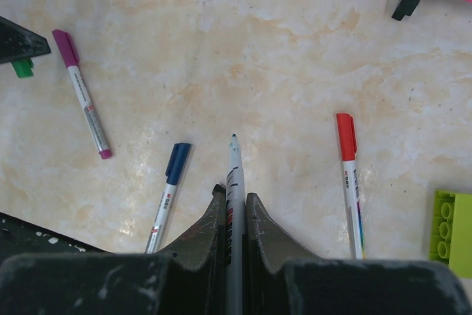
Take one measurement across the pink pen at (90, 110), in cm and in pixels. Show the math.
Physical size ≈ 14.0 cm
Opposite edges: (59, 29), (109, 157)
Apparent size = √((109 − 59)² + (157 − 29)²) = 137 px
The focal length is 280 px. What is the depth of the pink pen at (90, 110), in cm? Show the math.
Depth = focal length × physical size ÷ apparent size = 280 × 14.0 ÷ 137 = 28.6 cm
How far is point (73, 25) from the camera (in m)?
0.293
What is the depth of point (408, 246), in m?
0.247
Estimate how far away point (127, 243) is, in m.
0.285
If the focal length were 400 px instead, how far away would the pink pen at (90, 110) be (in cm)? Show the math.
Depth = focal length × physical size ÷ apparent size = 400 × 14.0 ÷ 137 = 40.9 cm
